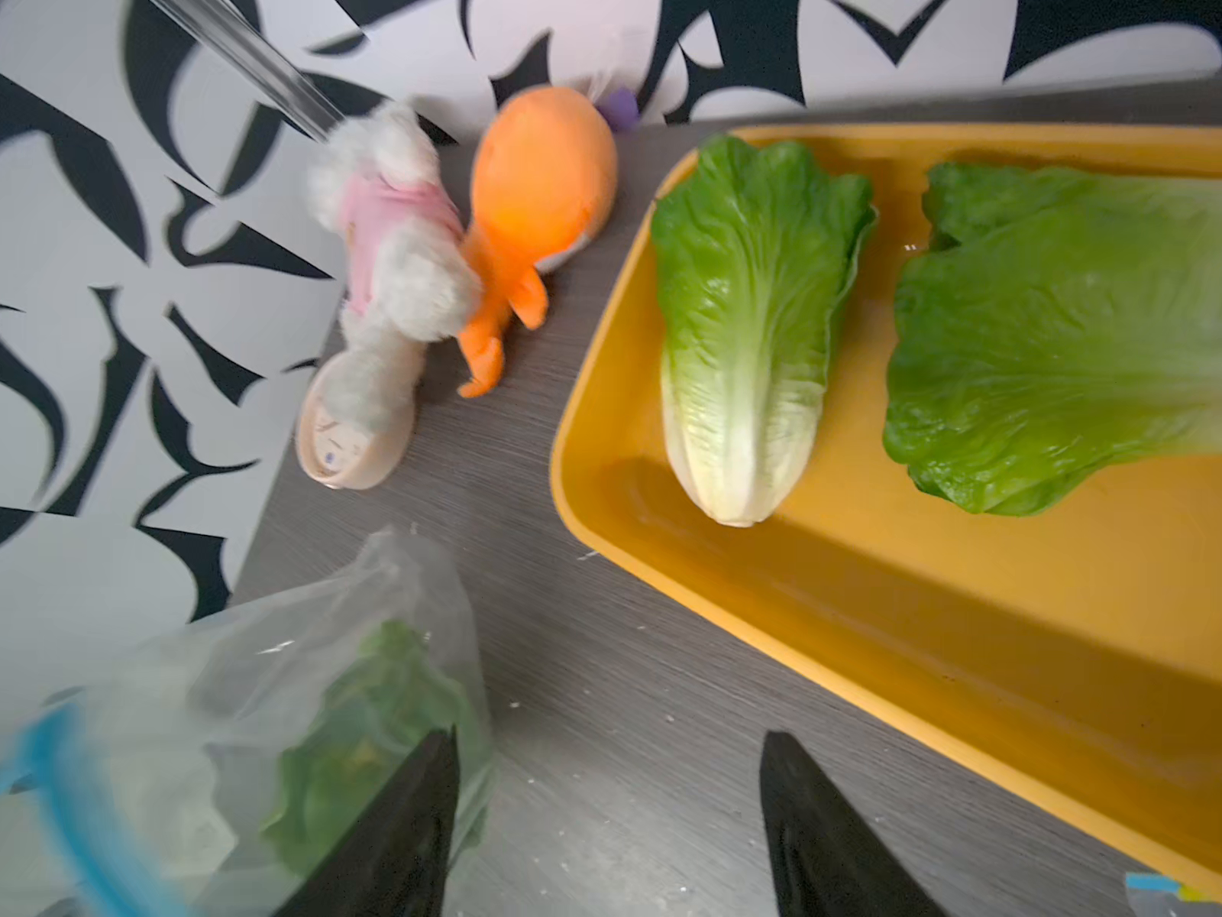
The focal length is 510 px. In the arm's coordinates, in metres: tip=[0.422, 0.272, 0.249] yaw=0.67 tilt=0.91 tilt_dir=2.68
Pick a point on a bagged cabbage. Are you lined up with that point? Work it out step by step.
Bagged cabbage: pixel (1120, 316)
Where the gripper would land if lowered straight down: (821, 689)
Error right in the picture ≈ 0.129 m
Error up in the picture ≈ 0.125 m
Picture right, in the arm's axes = (cos(yaw), sin(yaw)) = (cos(0.67), sin(0.67)) = (0.784, 0.621)
Picture up, in the arm's axes = (-sin(yaw), cos(yaw)) = (-0.621, 0.784)
Move = error right × picture right + error up × picture up = 0.129 × (0.784, 0.621) + 0.125 × (-0.621, 0.784) = (0.024, 0.178) m
Target = tip + move = (0.422, 0.272) + (0.024, 0.178) = (0.446, 0.450) m
Distance to move = √(0.024² + 0.178²) = 0.180 m
Lined up (within 0.02 m)? 0.180 ≥ 0.02, so no
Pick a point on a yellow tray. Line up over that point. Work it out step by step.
Yellow tray: pixel (1130, 651)
Where the gripper would land if lowered straight down: (821, 689)
Error right in the picture ≈ 0.131 m
Error up in the picture ≈ 0.020 m
Picture right, in the arm's axes = (cos(yaw), sin(yaw)) = (cos(0.67), sin(0.67)) = (0.784, 0.621)
Picture up, in the arm's axes = (-sin(yaw), cos(yaw)) = (-0.621, 0.784)
Move = error right × picture right + error up × picture up = 0.131 × (0.784, 0.621) + 0.020 × (-0.621, 0.784) = (0.090, 0.097) m
Target = tip + move = (0.422, 0.272) + (0.090, 0.097) = (0.512, 0.369) m
Distance to move = √(0.090² + 0.097²) = 0.132 m
Lined up before moving (within 0.02 m)? 0.132 ≥ 0.02, so no
